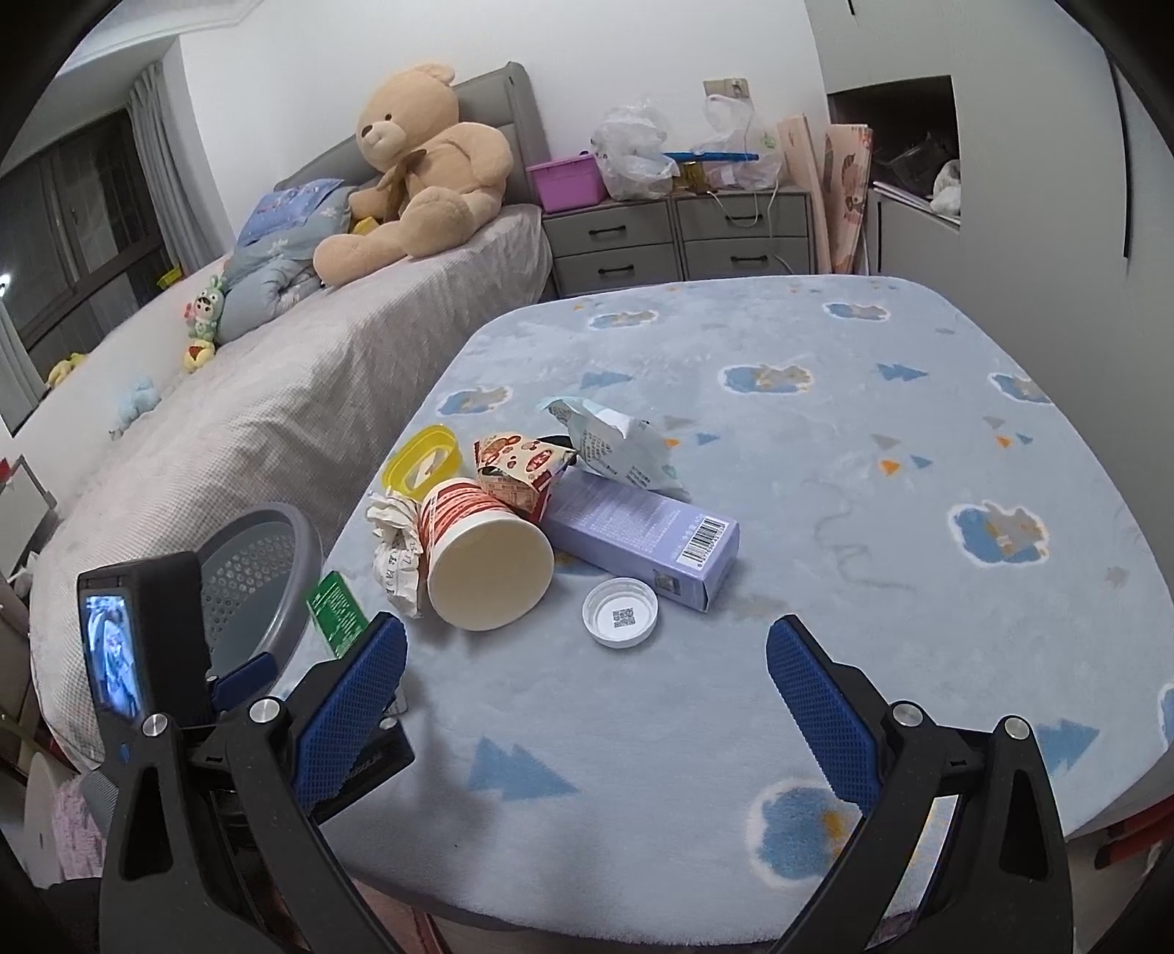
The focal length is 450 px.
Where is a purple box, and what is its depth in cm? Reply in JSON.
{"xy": [621, 528], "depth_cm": 24.9}
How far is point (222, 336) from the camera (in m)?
1.298
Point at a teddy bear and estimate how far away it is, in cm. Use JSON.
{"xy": [442, 166], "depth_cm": 118.0}
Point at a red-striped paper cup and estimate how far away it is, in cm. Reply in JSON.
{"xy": [491, 564], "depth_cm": 23.5}
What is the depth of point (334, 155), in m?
1.385
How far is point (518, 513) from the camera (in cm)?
26.8
